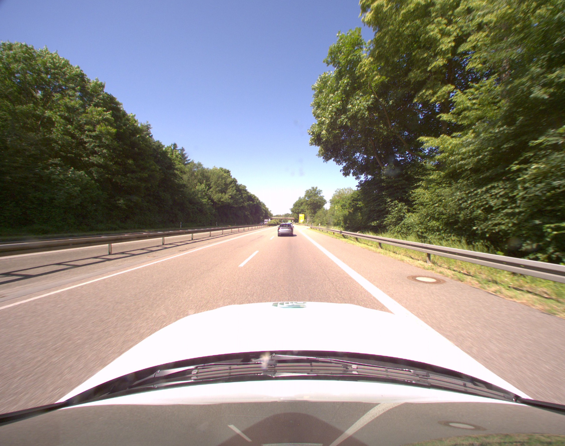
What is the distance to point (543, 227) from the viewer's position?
4.73m

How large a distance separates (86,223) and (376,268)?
31339 millimetres

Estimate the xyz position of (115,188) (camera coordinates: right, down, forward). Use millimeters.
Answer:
(-28764, -5619, 35566)

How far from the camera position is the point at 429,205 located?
9.24 metres

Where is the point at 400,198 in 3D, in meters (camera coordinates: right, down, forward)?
(7.55, -1.54, 13.93)

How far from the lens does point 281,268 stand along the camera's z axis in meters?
7.04

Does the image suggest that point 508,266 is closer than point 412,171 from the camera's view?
Yes

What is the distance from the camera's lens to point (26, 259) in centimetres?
753

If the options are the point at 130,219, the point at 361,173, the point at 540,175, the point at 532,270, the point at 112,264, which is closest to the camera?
the point at 532,270

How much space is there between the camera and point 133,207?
32197mm

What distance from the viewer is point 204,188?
218ft

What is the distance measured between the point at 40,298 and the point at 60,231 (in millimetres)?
24173

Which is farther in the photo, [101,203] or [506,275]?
[101,203]

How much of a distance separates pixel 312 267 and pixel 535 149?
6.76m

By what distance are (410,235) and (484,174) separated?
4.94 m

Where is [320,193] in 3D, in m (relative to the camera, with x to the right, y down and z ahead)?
(11.15, -9.31, 69.70)

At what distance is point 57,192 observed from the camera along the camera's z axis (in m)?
21.0

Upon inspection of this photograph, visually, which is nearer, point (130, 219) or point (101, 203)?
point (101, 203)

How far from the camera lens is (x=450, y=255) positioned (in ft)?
20.4

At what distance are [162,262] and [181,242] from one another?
786 centimetres

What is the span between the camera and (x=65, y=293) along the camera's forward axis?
4.74m

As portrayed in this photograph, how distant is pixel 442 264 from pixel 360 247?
5.22 meters

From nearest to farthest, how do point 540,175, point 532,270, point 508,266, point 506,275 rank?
point 532,270, point 508,266, point 540,175, point 506,275
